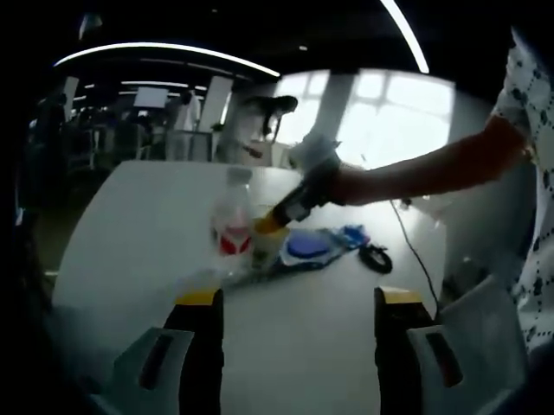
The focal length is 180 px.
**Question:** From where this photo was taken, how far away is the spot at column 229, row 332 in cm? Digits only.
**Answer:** 18

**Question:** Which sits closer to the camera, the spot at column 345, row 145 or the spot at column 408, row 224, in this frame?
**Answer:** spot at column 408, row 224

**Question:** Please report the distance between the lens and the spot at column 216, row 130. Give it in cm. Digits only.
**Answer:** 315

